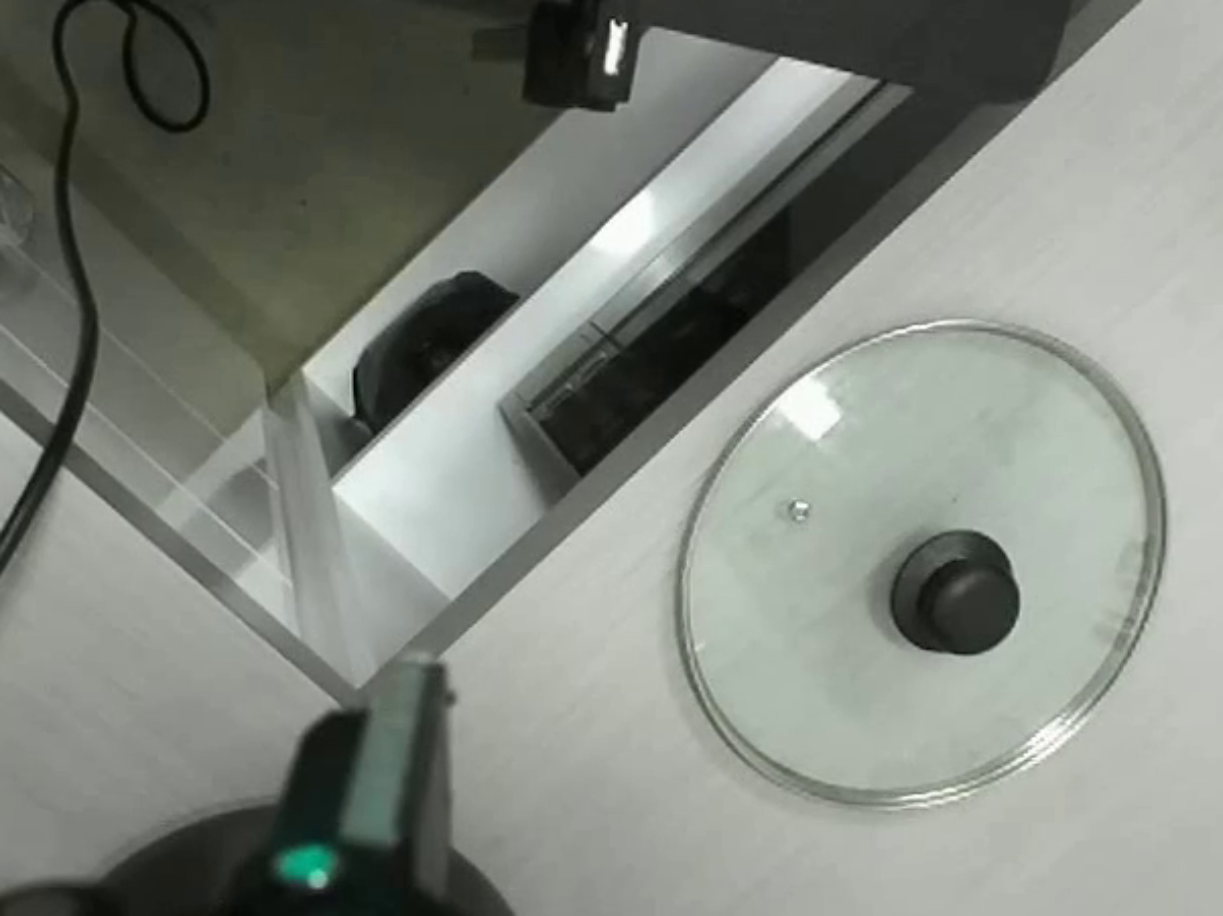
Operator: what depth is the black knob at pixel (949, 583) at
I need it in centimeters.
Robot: Around 69.5 centimeters.
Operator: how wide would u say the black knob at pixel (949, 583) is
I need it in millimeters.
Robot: It measures about 59 millimeters.
